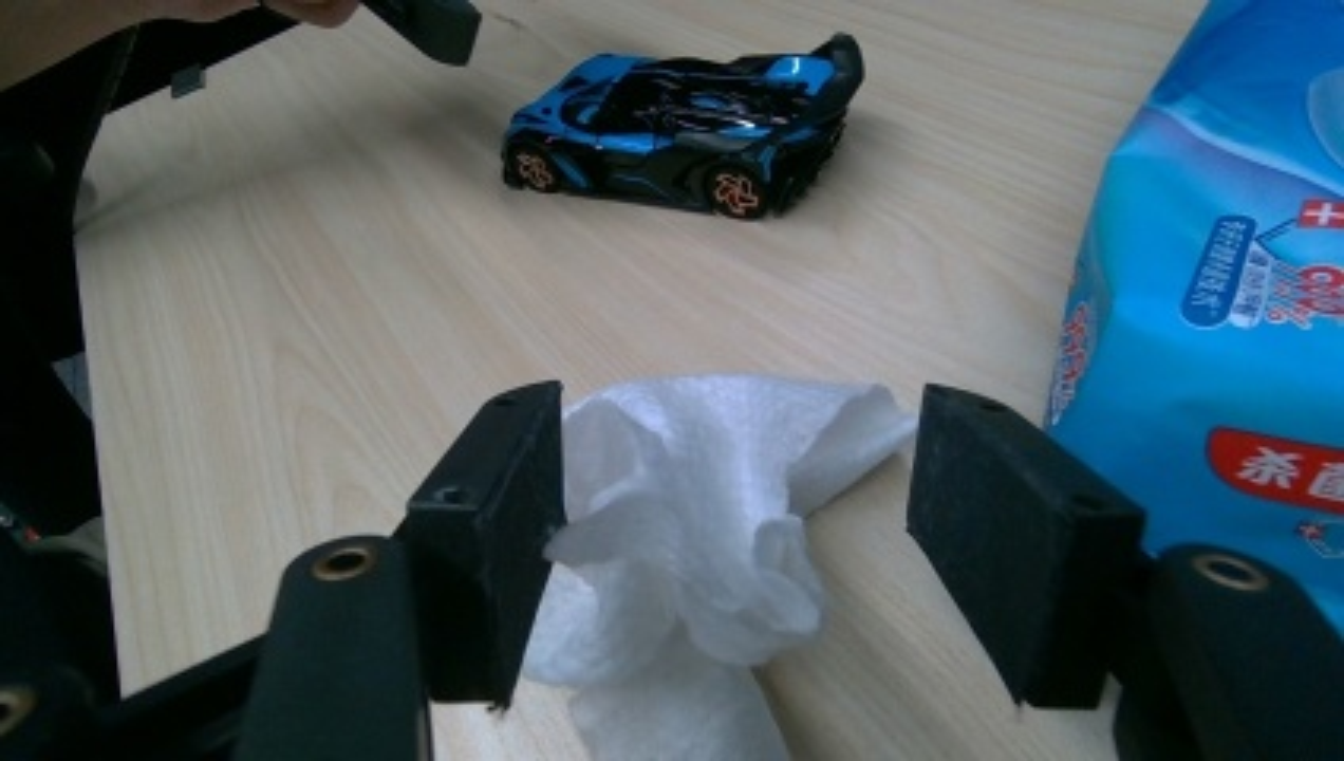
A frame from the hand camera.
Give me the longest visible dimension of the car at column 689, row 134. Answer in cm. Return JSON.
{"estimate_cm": 13.1}
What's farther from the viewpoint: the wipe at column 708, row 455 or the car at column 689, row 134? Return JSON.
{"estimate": "car"}
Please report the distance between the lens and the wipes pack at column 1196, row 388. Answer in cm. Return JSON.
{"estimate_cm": 10.1}
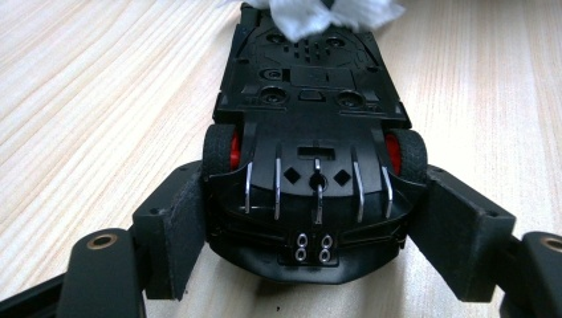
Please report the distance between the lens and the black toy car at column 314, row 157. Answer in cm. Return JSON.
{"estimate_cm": 7.6}
